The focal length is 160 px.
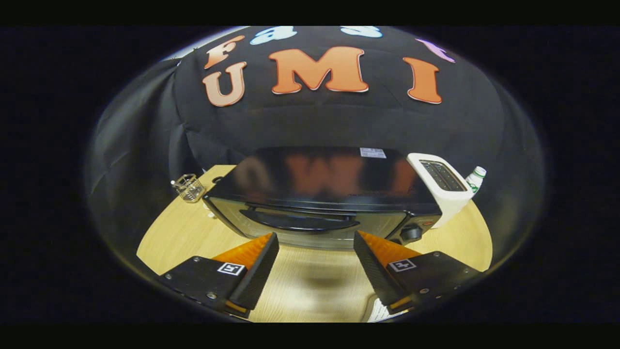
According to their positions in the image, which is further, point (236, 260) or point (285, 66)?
point (285, 66)

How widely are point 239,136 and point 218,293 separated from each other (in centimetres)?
68.8

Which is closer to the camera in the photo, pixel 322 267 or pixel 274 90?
pixel 322 267

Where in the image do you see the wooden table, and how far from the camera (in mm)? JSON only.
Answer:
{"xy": [310, 286], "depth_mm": 201}

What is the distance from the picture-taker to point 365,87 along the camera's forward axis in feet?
1.113

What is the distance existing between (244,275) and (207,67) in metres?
0.764

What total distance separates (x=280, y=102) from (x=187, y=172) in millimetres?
739

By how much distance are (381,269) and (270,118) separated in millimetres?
587

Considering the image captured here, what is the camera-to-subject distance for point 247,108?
21.81 inches

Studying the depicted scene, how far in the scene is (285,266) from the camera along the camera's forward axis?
23.8 cm

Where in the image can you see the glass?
(189, 187)

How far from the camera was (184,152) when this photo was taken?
30.12 inches

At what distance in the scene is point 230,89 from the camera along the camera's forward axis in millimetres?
507

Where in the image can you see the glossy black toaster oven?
(323, 194)

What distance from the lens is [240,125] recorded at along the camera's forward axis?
2.042 ft

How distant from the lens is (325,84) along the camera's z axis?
38.9cm

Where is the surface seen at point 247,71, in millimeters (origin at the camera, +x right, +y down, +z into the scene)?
(-138, -416, 434)

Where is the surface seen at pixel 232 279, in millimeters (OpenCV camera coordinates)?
(-29, 56, 65)

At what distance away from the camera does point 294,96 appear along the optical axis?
0.459 metres

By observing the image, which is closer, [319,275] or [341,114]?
[319,275]
